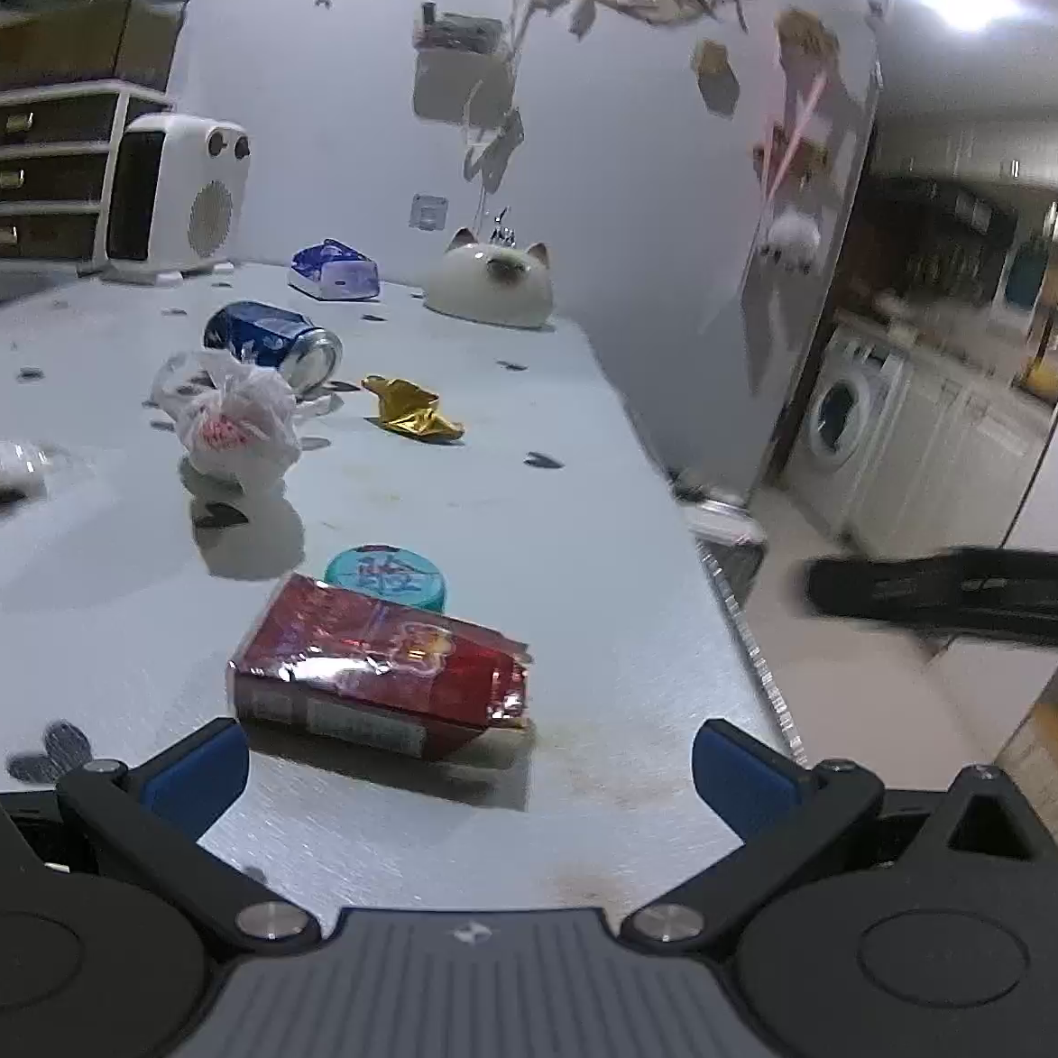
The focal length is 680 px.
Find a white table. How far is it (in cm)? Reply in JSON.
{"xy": [561, 541], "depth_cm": 35.5}
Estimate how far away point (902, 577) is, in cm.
14.6
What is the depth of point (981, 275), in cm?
214.9
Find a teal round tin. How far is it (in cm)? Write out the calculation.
Position in the image: (384, 575)
Opposite edges: (330, 560), (446, 587)
Span in the image = sqrt((446 - 330)^2 + (587 - 560)^2) = 119 px
Actual span ≈ 4.7 cm
Depth = focal length * actual span / span in the image = 680 * 4.7 / 119 = 26.9 cm
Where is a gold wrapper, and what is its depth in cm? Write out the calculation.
Position in the image: (413, 410)
Opposite edges: (377, 397), (464, 431)
Span in the image = sqrt((464 - 377)^2 + (431 - 397)^2) = 93 px
Actual span ≈ 6.3 cm
Depth = focal length * actual span / span in the image = 680 * 6.3 / 93 = 46.1 cm
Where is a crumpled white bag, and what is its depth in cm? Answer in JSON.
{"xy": [237, 424], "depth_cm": 25.5}
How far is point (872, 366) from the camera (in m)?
2.356
